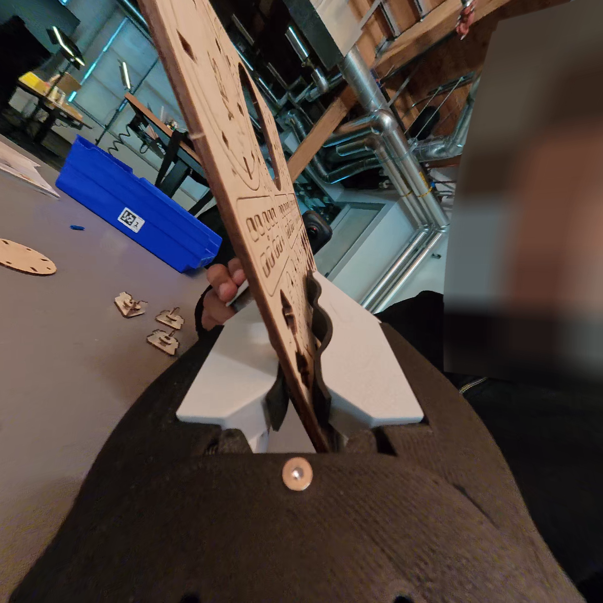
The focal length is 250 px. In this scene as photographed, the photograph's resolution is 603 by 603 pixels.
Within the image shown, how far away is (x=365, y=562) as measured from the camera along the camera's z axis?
0.131 ft

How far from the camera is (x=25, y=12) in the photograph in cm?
362.8

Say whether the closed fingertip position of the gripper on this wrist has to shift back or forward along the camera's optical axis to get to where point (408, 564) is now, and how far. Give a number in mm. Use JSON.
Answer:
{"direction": "back", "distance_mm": 113}

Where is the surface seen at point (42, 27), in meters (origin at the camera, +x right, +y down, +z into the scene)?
(-3.831, -4.045, 3.739)

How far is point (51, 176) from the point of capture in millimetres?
495

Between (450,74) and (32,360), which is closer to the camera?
(32,360)

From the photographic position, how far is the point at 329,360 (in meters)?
0.08

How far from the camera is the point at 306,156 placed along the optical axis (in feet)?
9.61

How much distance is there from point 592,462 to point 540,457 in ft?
0.11

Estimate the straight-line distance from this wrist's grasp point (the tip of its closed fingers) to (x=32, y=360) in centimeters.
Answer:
17.9

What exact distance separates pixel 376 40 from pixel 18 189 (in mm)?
3739

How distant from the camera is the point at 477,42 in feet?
7.27

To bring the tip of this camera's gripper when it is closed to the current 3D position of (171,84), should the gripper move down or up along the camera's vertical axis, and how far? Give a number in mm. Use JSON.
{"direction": "up", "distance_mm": 29}

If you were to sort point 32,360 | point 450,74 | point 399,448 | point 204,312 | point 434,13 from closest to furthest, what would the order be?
point 399,448 < point 32,360 < point 204,312 < point 434,13 < point 450,74

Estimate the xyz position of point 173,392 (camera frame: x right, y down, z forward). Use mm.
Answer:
(-36, 25, 70)

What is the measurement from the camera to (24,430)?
0.13 meters

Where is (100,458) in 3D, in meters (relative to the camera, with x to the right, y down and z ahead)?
(-0.045, 0.035, 0.056)

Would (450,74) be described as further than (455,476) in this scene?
Yes

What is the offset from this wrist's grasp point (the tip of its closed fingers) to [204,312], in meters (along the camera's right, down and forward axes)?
(-0.102, 0.026, 0.113)

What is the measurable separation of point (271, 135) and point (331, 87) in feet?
11.35

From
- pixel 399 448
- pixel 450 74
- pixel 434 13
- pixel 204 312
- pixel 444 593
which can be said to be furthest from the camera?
pixel 450 74

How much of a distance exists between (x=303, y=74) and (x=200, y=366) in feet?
15.13

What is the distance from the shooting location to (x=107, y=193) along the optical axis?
479 millimetres

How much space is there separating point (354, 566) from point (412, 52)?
333.5 centimetres

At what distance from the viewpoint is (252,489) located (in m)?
0.05

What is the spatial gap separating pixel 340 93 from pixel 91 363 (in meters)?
3.57

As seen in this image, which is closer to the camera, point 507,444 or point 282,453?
point 282,453
